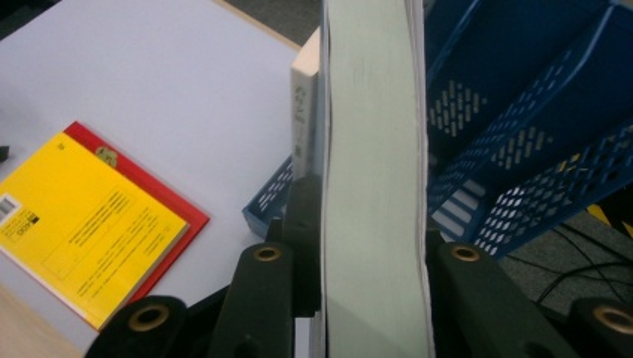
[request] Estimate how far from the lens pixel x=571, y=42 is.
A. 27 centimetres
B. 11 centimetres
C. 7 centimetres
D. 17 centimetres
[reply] A
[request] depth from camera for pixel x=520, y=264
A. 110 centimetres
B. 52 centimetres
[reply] A
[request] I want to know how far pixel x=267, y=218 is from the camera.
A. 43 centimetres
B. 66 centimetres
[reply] A
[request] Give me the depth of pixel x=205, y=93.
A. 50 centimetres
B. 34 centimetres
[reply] A
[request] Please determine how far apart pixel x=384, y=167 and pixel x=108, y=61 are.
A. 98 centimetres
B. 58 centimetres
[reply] B
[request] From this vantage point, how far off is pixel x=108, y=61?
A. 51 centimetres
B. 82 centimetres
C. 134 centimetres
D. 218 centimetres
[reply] A
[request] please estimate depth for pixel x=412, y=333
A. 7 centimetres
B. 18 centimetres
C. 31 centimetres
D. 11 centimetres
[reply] A
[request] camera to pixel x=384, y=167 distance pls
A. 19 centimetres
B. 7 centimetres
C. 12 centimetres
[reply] B
